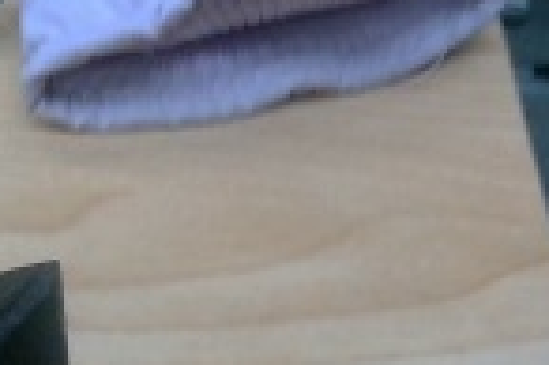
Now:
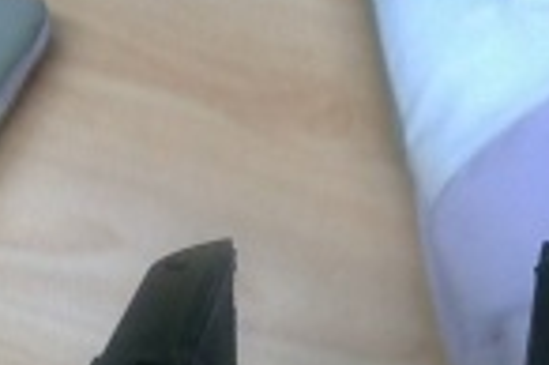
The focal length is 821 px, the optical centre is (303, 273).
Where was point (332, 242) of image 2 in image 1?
out of view
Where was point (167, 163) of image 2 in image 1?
out of view
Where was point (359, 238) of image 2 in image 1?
out of view
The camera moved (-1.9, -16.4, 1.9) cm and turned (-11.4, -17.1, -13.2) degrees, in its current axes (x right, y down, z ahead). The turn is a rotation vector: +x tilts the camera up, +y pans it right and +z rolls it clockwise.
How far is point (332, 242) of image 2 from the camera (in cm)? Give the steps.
Match in image 1: out of view, so can't triangulate
Depth by eye ≈ 21.5 cm
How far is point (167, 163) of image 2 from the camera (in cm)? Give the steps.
Match in image 1: out of view, so can't triangulate
Depth by eye ≈ 22.7 cm
